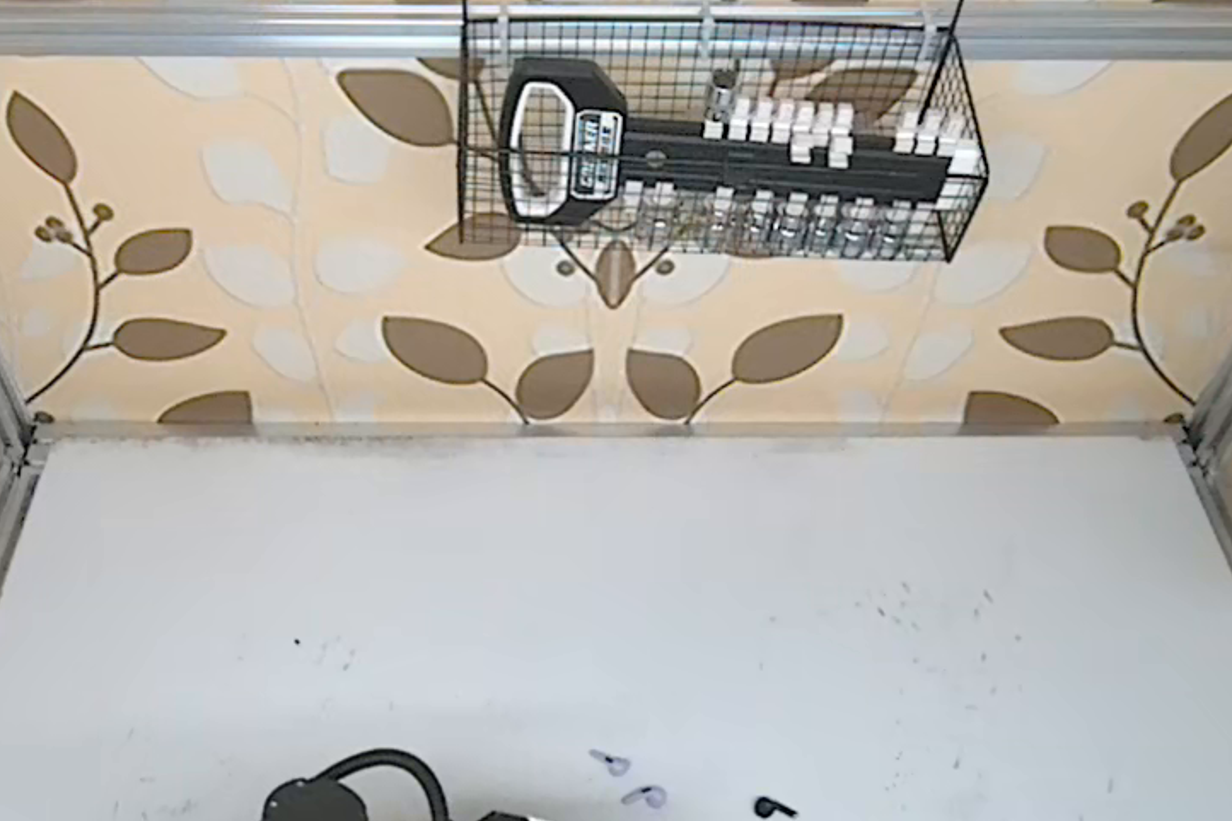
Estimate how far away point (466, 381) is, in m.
1.221
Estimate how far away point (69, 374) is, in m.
1.220
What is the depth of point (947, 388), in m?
1.224
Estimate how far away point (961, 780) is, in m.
0.989
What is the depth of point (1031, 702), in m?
1.031
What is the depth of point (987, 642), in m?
1.081
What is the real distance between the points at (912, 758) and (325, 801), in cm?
52.5
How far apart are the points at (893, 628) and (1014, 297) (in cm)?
32.6
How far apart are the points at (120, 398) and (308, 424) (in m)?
0.184
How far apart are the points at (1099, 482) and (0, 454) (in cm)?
107.2
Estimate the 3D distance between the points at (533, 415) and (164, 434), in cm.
36.5
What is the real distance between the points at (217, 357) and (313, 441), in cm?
11.8
